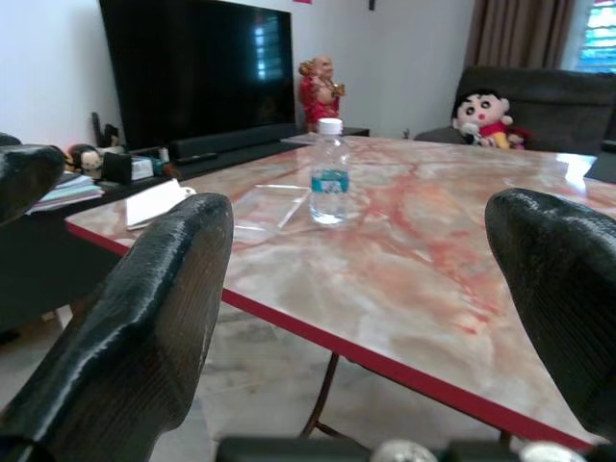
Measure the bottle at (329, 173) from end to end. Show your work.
Actual size ≈ 13.4 cm
Edge pixels: (328, 224), (331, 118)
Size in pixels = √((331 - 328)² + (224 - 118)²) = 106 px
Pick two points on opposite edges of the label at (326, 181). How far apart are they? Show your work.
Actual size ≈ 4.8 cm
Edge pixels: (311, 181), (348, 181)
Size in pixels = 348 - 311 = 37 px
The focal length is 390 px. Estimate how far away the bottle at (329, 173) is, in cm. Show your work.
Depth = focal length × actual size / size in pixels = 390 × 13.4 / 106 = 49.3 cm
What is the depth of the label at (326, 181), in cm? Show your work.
Depth = focal length × actual size / size in pixels = 390 × 4.8 / 37 = 50.6 cm
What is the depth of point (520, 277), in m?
0.085
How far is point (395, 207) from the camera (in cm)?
57.5
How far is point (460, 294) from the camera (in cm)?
35.9
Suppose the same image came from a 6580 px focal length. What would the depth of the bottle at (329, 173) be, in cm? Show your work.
Depth = focal length × actual size / size in pixels = 6580 × 13.4 / 106 = 831.8 cm
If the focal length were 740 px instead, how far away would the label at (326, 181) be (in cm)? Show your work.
Depth = focal length × actual size / size in pixels = 740 × 4.8 / 37 = 96.0 cm
